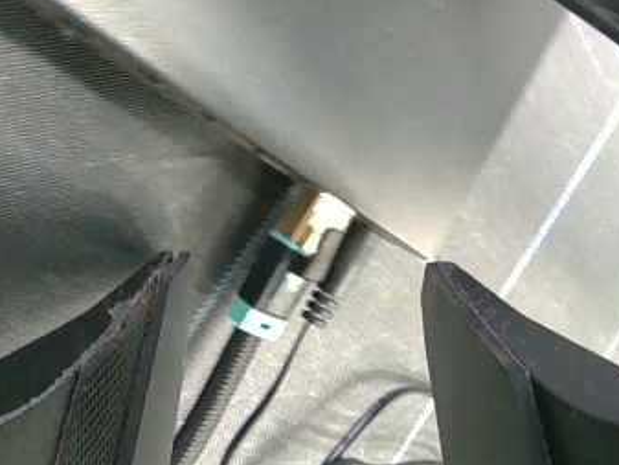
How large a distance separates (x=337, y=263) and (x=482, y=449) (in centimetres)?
8.0

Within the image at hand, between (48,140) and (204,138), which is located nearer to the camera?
(48,140)

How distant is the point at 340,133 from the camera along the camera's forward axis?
143mm

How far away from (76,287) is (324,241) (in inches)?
2.20

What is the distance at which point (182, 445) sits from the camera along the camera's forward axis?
0.179 m

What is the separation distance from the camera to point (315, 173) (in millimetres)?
144

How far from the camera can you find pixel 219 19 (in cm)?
11.8

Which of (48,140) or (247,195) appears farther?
(247,195)

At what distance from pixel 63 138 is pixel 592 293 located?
0.236m

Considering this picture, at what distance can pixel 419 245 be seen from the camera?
0.172 m

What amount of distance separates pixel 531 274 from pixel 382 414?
3.03 inches

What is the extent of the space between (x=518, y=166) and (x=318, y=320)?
9.3 cm

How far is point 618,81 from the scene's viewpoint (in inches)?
10.00

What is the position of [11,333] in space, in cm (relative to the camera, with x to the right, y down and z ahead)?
(-5.7, 1.9, 14.0)

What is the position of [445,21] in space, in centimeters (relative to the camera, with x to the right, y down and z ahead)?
(2.9, -4.5, 14.9)

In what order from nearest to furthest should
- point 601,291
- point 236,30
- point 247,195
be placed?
point 236,30
point 247,195
point 601,291

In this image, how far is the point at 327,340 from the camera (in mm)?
202

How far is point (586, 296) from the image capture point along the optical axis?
29.7 centimetres

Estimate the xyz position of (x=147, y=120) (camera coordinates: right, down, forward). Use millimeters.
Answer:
(-32, -22, 142)

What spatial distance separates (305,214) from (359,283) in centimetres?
4.5

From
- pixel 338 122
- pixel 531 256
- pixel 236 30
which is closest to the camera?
pixel 236 30

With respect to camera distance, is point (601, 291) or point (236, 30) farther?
point (601, 291)

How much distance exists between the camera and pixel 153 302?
0.118m
